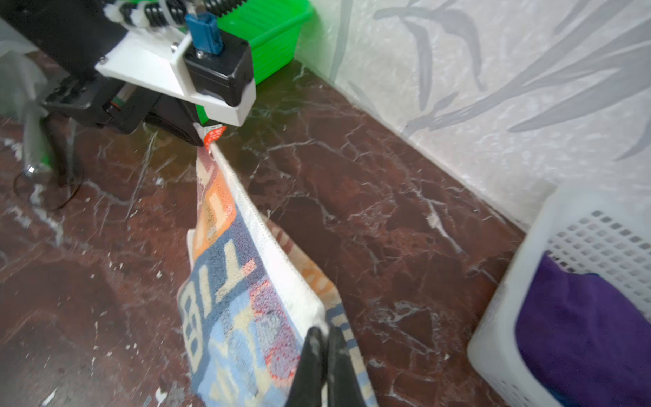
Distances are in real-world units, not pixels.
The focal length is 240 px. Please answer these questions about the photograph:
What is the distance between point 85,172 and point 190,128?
0.684ft

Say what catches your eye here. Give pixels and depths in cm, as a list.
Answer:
- dark purple towel (594,337): 24.9 cm
- white basket (594,238): 30.0 cm

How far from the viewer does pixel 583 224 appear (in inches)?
11.88

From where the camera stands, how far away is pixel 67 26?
0.134 metres

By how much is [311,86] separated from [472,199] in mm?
359

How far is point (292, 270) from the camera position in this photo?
12.3 cm

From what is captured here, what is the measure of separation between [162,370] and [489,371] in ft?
1.014

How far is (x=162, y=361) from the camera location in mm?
223

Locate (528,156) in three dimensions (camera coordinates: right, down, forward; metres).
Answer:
(0.303, -0.066, 0.360)

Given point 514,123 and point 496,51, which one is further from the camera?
point 514,123

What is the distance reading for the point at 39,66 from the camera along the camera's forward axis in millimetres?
391

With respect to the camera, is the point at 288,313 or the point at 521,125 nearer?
the point at 288,313

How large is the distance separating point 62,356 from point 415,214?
422mm

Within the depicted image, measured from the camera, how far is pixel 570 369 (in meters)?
0.232

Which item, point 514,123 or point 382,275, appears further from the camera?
point 514,123

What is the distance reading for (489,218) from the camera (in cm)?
38.0

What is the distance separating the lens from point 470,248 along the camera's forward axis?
34.6 centimetres

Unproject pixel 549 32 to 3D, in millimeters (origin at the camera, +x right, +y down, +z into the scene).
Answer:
(264, -189, 284)
